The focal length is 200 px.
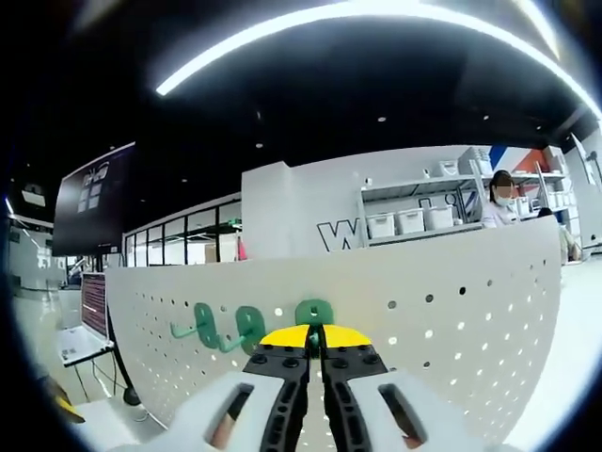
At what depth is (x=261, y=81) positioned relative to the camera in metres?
1.571

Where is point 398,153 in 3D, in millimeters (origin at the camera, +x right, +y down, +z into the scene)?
(1232, -1096, 2503)

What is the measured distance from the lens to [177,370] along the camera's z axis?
15.6 centimetres

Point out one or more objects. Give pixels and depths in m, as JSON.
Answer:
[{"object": "white perforated mounting plate", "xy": [470, 301], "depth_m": 0.099}, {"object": "green hook", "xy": [313, 312], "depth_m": 0.124}]

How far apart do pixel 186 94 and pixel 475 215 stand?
367.1cm

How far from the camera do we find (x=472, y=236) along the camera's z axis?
0.341 ft

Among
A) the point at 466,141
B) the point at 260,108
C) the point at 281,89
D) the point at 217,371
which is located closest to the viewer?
the point at 217,371

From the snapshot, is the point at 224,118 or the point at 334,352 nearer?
the point at 334,352

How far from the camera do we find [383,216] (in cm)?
195.9

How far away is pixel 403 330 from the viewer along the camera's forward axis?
0.358ft

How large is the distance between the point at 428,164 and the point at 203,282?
9.738 ft

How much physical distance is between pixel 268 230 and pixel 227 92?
185.1cm

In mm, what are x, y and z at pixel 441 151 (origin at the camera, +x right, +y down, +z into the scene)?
(1913, -1177, 2315)

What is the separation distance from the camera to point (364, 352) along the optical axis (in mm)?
77

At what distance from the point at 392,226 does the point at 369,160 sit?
1.162m

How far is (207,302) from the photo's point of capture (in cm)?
14.9

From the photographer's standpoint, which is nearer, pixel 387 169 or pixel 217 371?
pixel 217 371

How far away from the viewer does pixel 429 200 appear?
2346mm
